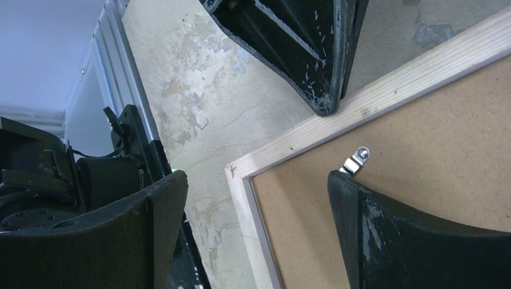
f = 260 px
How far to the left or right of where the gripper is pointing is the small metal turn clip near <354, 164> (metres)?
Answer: Right by 0.054 m.
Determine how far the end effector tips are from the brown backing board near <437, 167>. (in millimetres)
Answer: 89 mm.
